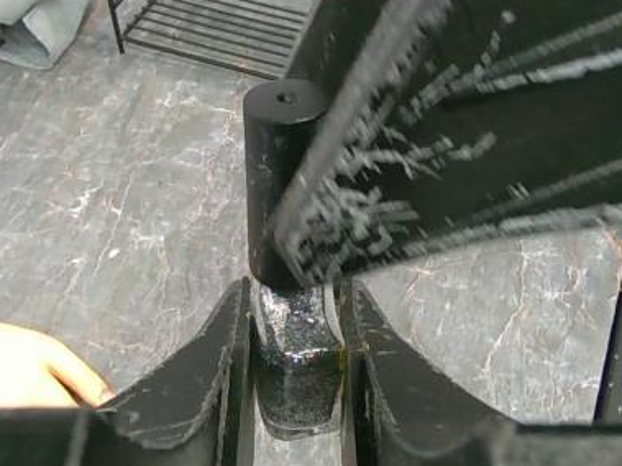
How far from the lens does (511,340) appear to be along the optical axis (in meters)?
0.450

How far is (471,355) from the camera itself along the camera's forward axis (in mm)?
442

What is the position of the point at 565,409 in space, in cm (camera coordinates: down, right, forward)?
(11.5, 16.6, 42.2)

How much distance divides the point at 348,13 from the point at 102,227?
1.365 feet

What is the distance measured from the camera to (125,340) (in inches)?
17.23

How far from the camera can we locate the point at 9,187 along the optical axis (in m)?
0.509

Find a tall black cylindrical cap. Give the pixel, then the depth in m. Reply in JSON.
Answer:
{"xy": [278, 179], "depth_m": 0.102}

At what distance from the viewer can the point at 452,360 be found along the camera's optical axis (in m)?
0.440

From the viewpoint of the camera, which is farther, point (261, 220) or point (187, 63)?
point (187, 63)

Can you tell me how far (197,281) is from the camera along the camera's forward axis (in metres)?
0.466

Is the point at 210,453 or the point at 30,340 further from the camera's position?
the point at 30,340

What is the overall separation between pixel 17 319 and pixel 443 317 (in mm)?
297

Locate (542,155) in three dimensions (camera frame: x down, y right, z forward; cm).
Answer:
(-1.0, 3.0, 8.4)

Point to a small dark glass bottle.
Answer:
[297, 391]

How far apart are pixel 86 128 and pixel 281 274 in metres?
0.485

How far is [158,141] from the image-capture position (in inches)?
21.43

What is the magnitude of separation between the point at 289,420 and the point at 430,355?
1.090 feet

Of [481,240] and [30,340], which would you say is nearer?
[481,240]

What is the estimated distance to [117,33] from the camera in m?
0.592
